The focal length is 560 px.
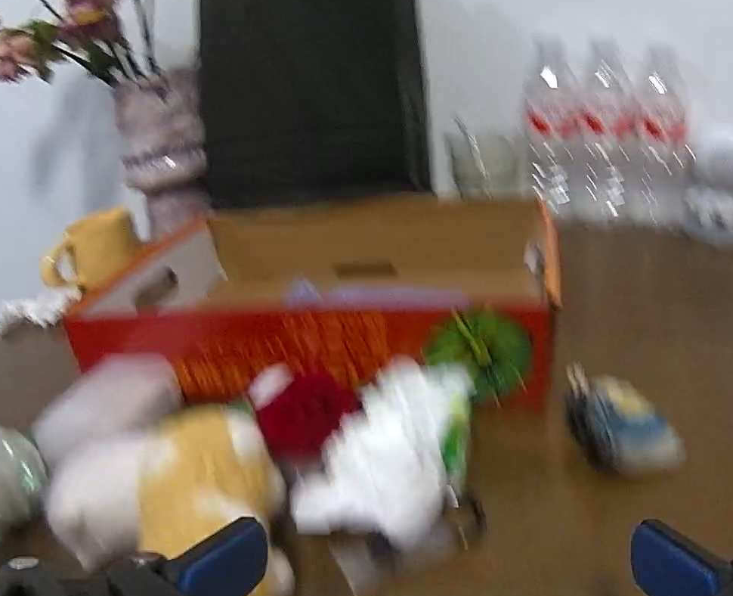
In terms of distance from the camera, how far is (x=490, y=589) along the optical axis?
0.201 meters

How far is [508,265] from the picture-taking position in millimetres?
501

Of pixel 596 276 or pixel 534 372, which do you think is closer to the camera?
pixel 534 372

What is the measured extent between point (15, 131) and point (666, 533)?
1135mm

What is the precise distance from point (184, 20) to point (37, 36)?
0.215 meters

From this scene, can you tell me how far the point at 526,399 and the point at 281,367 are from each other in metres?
0.144

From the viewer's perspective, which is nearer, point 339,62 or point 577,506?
point 577,506

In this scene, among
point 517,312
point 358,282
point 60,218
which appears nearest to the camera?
point 517,312

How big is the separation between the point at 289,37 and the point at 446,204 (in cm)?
27.8

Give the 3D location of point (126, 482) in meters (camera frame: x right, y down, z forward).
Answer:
(-0.110, 0.077, 0.226)

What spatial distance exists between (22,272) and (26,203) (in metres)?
0.157

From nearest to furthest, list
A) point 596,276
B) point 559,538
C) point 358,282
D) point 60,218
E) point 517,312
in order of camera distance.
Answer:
point 559,538 < point 517,312 < point 596,276 < point 358,282 < point 60,218

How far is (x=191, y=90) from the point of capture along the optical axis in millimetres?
665

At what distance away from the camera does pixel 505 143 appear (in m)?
0.645

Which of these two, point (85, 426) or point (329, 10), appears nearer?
point (85, 426)

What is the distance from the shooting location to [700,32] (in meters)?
0.526

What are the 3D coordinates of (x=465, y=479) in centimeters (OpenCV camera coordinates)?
(4.8, 8.8, 26.2)

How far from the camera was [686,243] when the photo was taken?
548 millimetres

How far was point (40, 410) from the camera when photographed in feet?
1.310

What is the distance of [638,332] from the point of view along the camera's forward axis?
0.380m

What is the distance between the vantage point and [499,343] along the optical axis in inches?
11.33

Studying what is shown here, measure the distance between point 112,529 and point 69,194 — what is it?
845mm

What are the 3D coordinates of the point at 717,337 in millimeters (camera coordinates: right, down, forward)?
(257, 22, 357)
